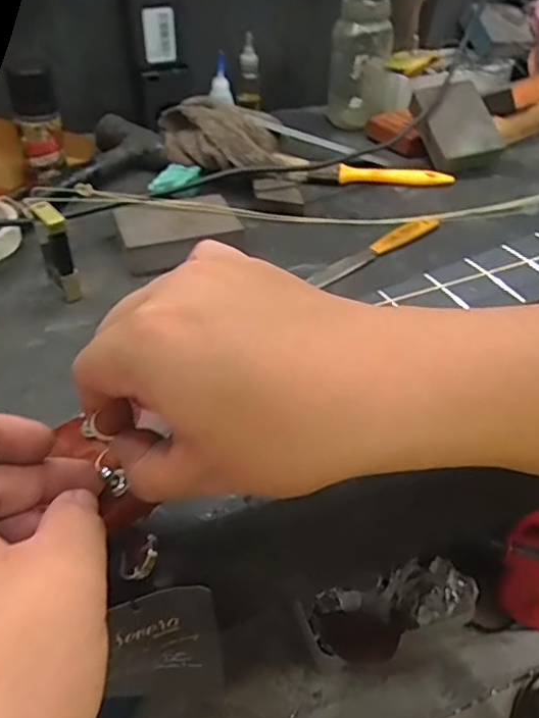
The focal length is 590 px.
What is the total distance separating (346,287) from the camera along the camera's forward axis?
0.487 m

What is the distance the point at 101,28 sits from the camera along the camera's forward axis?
614 mm

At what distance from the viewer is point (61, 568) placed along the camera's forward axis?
17.8 cm

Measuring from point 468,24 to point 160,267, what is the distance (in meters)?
0.600

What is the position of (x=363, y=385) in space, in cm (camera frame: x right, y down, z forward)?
(3.2, 0.9, 20.0)

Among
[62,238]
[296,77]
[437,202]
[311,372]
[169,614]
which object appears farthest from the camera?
[296,77]

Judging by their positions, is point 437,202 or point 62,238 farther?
point 437,202

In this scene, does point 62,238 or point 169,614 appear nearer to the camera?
point 169,614

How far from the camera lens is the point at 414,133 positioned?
663 millimetres

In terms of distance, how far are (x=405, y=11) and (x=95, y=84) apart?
0.392 meters

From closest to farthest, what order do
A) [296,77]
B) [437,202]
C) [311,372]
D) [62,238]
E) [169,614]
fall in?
[311,372] < [169,614] < [62,238] < [437,202] < [296,77]

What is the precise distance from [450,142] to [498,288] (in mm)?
358

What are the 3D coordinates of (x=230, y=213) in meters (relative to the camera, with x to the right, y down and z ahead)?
(-0.034, -0.126, 0.512)

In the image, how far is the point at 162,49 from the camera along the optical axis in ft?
2.067

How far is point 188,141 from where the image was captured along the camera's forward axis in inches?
23.43

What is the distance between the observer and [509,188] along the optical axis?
63.7 cm

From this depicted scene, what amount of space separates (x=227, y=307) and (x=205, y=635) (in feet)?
0.645

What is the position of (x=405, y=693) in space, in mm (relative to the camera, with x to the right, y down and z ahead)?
(215, 530, 939)

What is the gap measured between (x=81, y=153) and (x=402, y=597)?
79.3cm

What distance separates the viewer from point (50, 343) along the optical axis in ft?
1.373

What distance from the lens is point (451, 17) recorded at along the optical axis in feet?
2.627

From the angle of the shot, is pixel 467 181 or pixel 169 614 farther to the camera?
pixel 467 181

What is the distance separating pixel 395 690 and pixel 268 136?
0.848 metres
